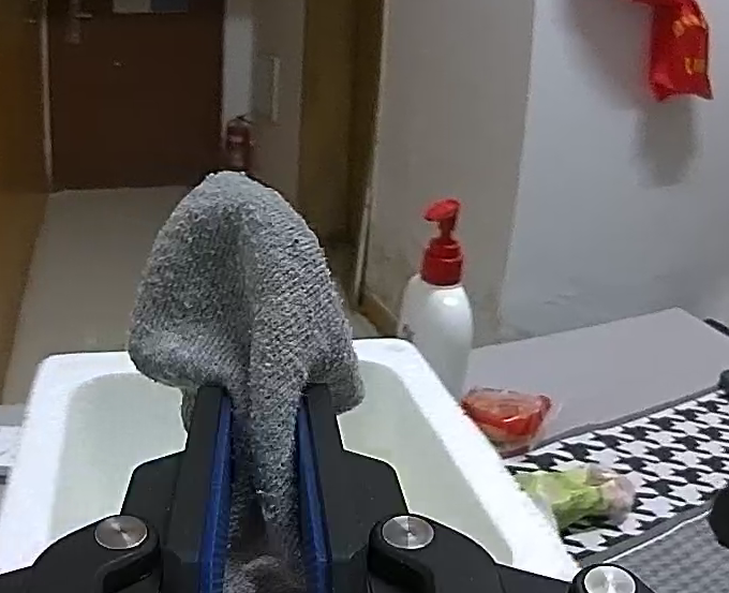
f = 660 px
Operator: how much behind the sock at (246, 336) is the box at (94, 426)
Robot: 0.14 metres
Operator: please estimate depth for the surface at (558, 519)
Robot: 0.41 metres
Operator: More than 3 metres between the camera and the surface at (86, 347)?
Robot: No
